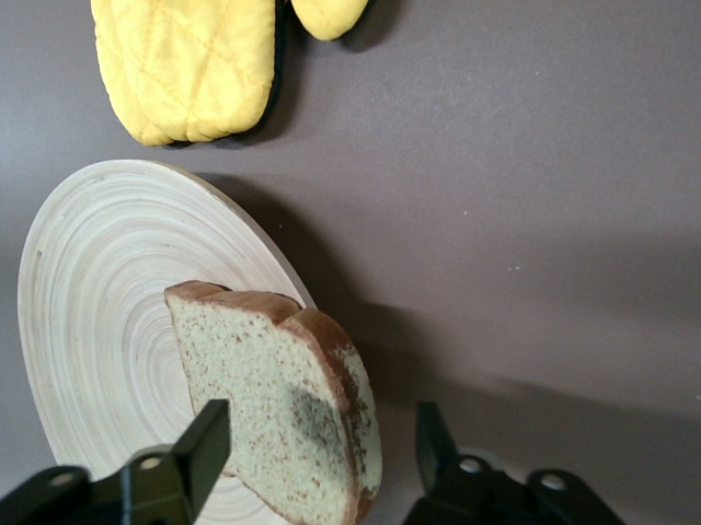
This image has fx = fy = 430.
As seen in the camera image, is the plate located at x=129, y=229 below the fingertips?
No
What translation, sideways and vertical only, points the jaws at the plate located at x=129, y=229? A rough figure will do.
Left by 0.13m / up by 0.07m
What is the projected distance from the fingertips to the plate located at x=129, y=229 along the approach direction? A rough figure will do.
0.10m
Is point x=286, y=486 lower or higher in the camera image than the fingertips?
Lower
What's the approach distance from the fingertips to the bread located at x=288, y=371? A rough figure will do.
0.01m
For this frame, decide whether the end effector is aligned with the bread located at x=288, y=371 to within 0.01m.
No
